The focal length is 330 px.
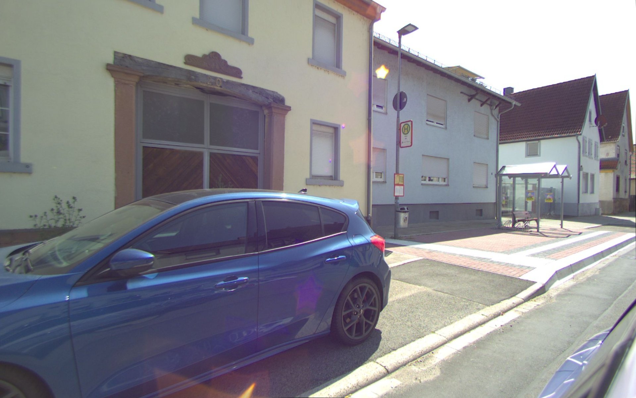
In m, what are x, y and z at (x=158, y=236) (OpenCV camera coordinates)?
(-1.60, 0.41, 3.38)

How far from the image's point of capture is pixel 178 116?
677 centimetres

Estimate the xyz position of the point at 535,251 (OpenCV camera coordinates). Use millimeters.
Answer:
(5359, 1301, 7944)

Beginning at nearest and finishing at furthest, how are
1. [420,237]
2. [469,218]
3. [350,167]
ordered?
1. [350,167]
2. [420,237]
3. [469,218]

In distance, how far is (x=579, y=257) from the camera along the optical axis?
23.6 feet

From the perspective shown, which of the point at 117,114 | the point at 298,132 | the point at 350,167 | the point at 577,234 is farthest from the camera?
the point at 577,234

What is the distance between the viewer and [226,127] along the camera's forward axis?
7.36 metres

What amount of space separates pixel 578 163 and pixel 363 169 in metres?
22.7

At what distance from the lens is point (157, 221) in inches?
84.9

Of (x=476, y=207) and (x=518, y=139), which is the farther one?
(x=518, y=139)

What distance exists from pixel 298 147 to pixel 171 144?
2.98 metres

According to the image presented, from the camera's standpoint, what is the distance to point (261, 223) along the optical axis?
2623 millimetres

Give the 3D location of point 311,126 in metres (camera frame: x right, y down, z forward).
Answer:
(-0.07, -1.70, 8.53)

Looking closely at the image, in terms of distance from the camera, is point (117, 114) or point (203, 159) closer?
point (117, 114)

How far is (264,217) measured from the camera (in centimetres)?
267

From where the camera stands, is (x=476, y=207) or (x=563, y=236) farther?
(x=476, y=207)

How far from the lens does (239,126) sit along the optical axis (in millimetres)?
7592

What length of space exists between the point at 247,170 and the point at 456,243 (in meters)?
6.01

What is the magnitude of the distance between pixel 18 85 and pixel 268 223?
505 cm

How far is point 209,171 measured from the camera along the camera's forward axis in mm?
7162

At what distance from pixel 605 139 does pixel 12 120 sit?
1466 inches

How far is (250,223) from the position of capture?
2.55 meters

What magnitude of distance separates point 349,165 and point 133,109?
18.3 feet
